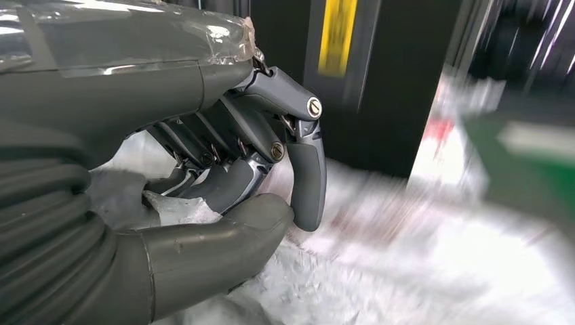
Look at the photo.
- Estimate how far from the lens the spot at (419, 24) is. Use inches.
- 7.9 inches
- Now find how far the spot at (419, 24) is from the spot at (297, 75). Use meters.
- 0.096 meters
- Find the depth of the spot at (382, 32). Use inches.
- 8.2 inches
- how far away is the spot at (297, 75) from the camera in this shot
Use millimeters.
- 241 millimeters
